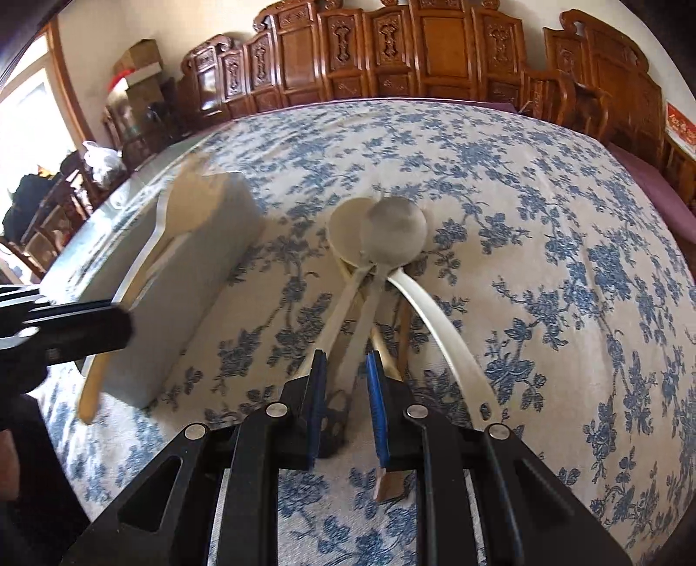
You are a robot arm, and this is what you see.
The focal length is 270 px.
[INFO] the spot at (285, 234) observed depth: 8.8 in
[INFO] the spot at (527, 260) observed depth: 6.4 in
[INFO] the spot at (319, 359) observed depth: 4.4 in
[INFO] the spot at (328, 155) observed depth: 12.5 in
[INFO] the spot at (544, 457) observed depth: 3.5 in
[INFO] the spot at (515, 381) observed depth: 4.6 in
